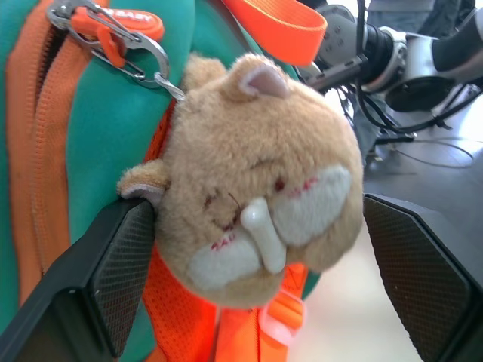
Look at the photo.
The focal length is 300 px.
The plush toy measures 6.7cm across.
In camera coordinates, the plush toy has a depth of 8.5cm.
